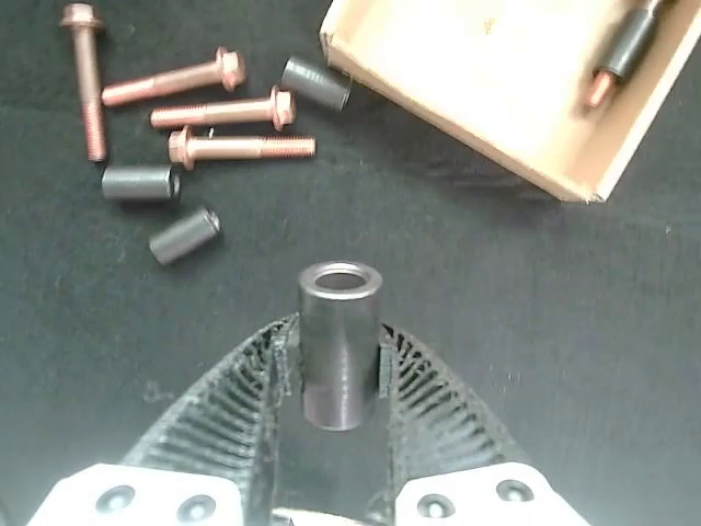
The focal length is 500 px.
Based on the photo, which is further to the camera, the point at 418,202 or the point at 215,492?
the point at 418,202

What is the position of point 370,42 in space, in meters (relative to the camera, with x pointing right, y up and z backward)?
(0.013, 0.113, -0.264)

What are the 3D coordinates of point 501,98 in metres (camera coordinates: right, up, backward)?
(0.082, 0.084, -0.265)

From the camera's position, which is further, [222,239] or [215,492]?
[222,239]

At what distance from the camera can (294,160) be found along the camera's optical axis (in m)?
0.28

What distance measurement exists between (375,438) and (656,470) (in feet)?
0.54

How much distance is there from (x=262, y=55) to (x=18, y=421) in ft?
0.84

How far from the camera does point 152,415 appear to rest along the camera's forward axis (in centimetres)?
29.2

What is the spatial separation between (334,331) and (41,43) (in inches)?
10.50

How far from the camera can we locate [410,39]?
26.3cm

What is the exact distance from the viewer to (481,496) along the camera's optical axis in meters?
0.07

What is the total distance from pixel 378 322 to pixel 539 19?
0.722 feet

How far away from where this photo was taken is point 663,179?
27.6cm

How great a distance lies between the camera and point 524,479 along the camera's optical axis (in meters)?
0.08

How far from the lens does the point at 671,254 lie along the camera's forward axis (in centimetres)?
27.9

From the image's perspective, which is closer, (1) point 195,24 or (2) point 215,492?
(2) point 215,492

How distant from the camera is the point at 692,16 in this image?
236 mm

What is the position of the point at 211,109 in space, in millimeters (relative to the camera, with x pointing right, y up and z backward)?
(-72, 79, -269)

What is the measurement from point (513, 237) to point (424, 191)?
56mm

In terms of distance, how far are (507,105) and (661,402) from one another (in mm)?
191

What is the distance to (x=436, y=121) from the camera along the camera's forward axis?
25.2cm
